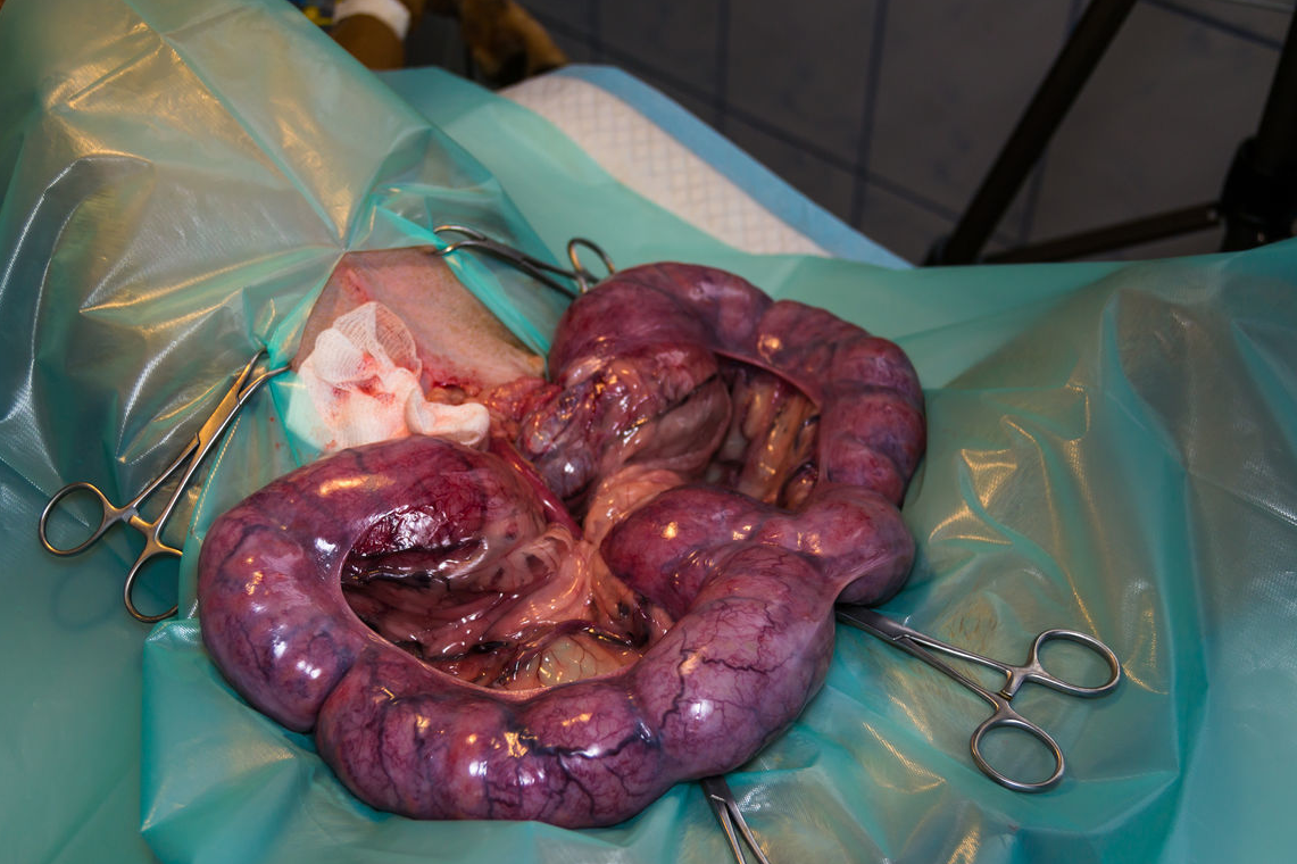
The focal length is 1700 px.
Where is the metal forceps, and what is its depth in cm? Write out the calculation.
Position in the image: (1004, 694)
Opposite edges: (838, 615), (1108, 694)
Size in the image = √((1108 − 838)² + (694 − 615)²) = 281 px
Actual size ≈ 10.0 cm
Distance = focal length × actual size ÷ size in the image = 1700 × 10.0 ÷ 281 = 60.5 cm
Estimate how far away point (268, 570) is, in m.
0.588
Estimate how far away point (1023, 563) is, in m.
0.641
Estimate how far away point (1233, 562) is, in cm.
60.8
